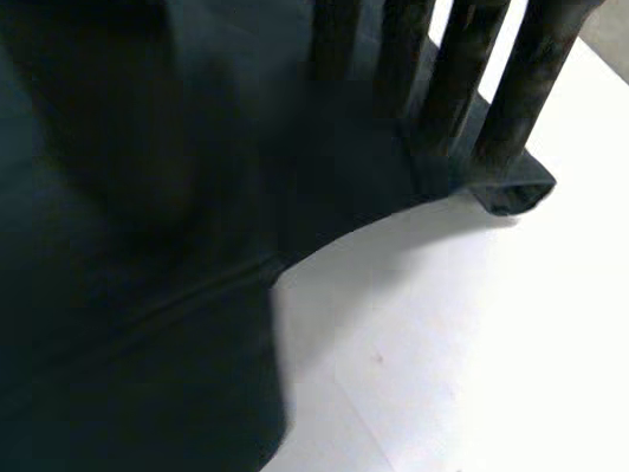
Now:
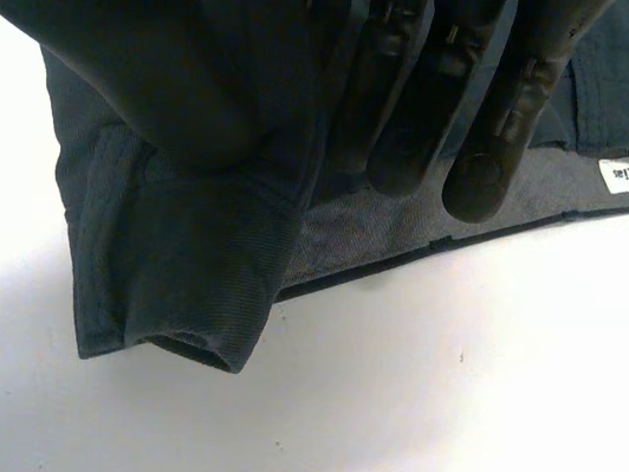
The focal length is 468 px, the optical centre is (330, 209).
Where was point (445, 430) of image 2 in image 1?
out of view
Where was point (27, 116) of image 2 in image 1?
out of view
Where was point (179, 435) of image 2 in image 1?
out of view
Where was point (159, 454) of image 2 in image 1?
out of view
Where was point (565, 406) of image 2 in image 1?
out of view
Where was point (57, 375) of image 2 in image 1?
out of view
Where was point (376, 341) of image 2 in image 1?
out of view
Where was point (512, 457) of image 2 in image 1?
out of view
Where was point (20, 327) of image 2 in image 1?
out of view
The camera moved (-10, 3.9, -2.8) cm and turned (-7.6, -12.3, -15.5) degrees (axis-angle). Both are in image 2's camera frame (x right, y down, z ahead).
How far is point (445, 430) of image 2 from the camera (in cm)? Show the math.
Match in image 1: out of view, so can't triangulate
Depth ≈ 15.3 cm
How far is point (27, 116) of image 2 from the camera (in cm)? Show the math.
Match in image 1: out of view, so can't triangulate
Depth ≈ 14.4 cm
